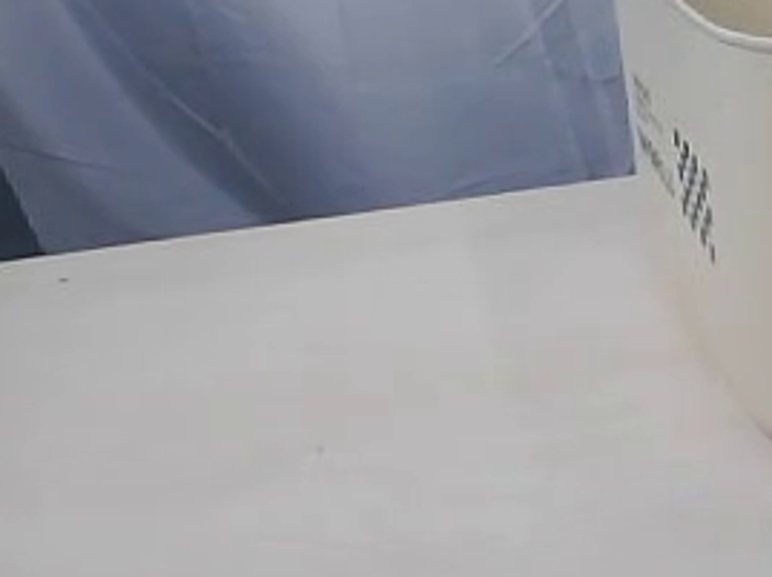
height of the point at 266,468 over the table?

It's 0.0 centimeters up.

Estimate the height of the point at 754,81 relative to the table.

It's 13.2 centimeters up.

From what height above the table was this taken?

It's 27.9 centimeters up.

